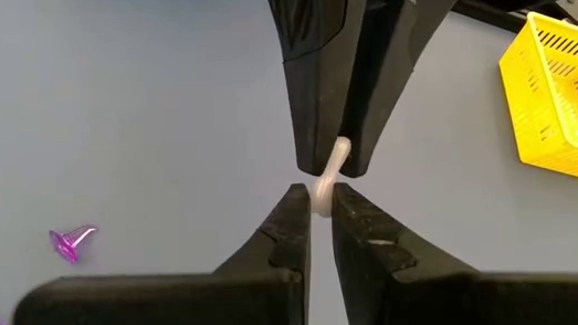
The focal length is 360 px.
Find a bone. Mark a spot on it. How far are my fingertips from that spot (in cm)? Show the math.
Where the fingertips would meet: at (319, 209), depth ≈ 10.9 cm
Bone: at (327, 181), depth ≈ 10.4 cm
Ahead = object depth − fingertip depth = 10.4 − 10.9 = -0.5 cm
Right of the fingertips ≈ 0.2 cm
Down from the fingertips ≈ -0.9 cm
Straight-line distance = √(ahead² + right² + down²) = √((-0.5)² + 0.2² + (-0.9)²) = 1.0 cm
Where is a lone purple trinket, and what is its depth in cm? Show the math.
Position in the image: (73, 241)
Opposite edges: (72, 229), (78, 261)
Span in the image = √((78 − 72)² + (261 − 229)²) = 33 px
True span ≈ 2.0 cm
Distance from the camera = focal length × true span ÷ span in the image = 360 × 2.0 ÷ 33 = 21.8 cm
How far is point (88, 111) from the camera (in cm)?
25.5
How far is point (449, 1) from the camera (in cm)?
10.0
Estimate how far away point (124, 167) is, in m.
0.24
